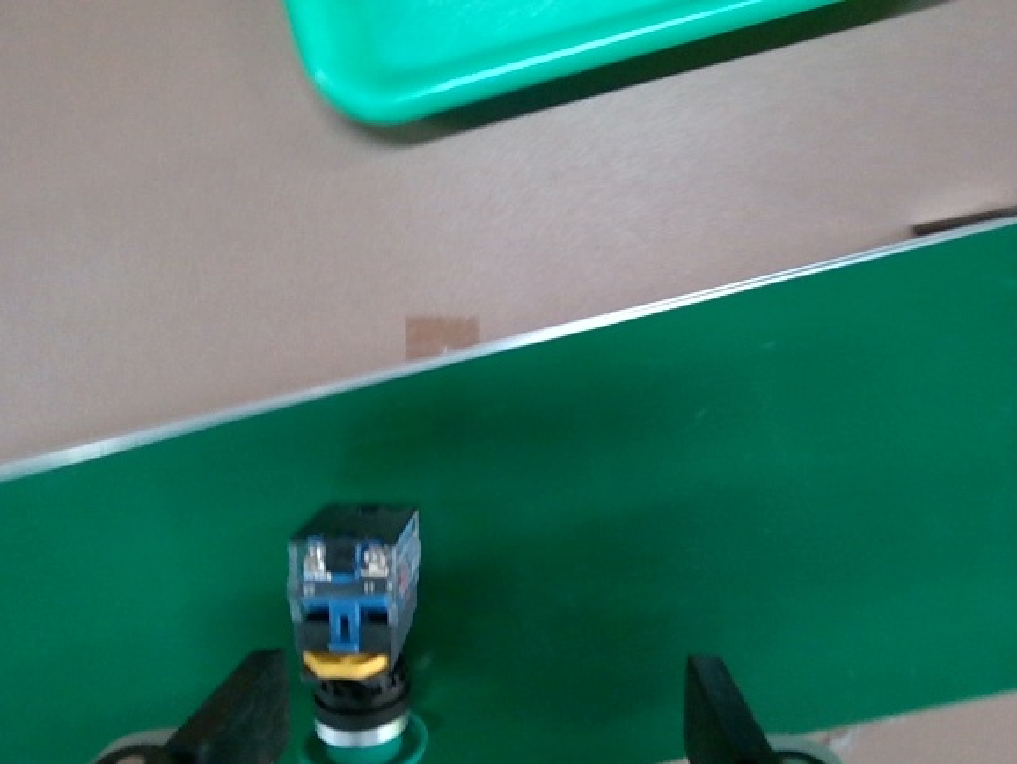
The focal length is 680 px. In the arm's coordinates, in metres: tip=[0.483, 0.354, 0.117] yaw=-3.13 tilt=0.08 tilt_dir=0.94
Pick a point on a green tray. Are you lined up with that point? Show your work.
Green tray: pixel (386, 60)
Going straight down, the gripper lands at: (509, 584)
Error right in the picture ≈ -0.045 m
Error up in the picture ≈ 0.176 m
Picture right, in the arm's axes = (cos(yaw), sin(yaw)) = (cos(-3.13), sin(-3.13)) = (-1.000, -0.012)
Picture up, in the arm's axes = (-sin(yaw), cos(yaw)) = (0.012, -1.000)
Move = error right × picture right + error up × picture up = -0.045 × (-1.000, -0.012) + 0.176 × (0.012, -1.000) = (0.047, -0.175) m
Target = tip + move = (0.483, 0.354) + (0.047, -0.175) = (0.530, 0.179) m
Length of the move = √(0.047² + (-0.175)²) = 0.181 m
Lined up (within 0.02 m)? 0.181 ≥ 0.02, so no
